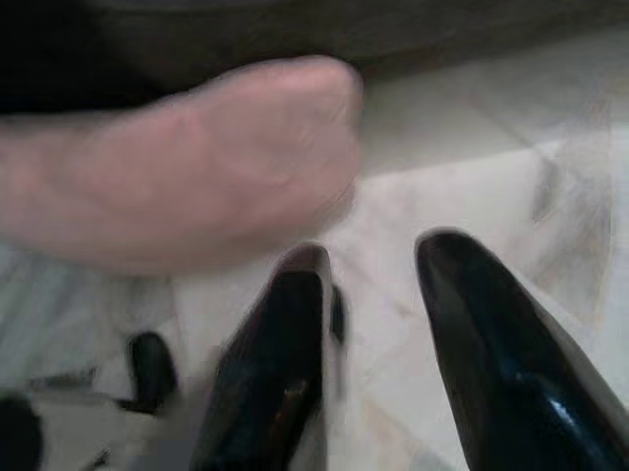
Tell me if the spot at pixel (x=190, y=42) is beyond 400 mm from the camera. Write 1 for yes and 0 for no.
0
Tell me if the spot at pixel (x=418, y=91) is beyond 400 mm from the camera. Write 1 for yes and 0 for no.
1
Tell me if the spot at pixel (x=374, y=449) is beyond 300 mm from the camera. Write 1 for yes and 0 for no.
1
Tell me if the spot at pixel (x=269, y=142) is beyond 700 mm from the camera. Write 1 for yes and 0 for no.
0
